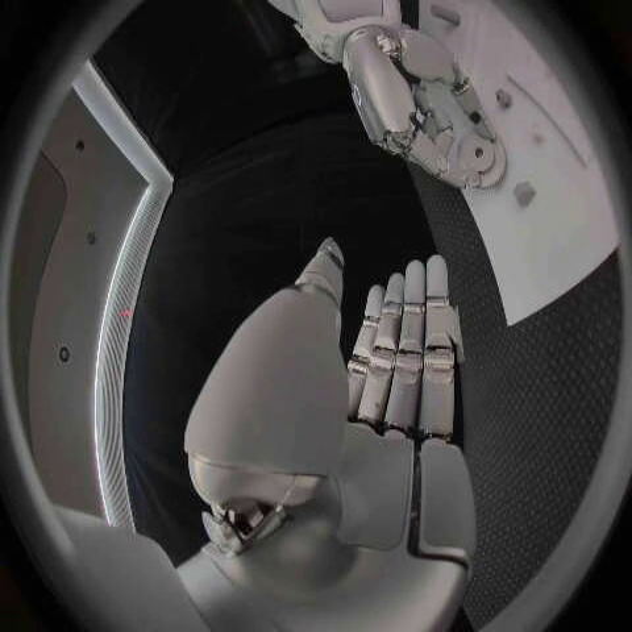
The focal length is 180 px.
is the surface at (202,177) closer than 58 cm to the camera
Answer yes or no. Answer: No
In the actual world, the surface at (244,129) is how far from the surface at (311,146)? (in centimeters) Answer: 68.0
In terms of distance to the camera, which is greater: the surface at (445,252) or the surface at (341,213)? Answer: surface at (341,213)
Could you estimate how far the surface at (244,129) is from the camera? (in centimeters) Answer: 109.8
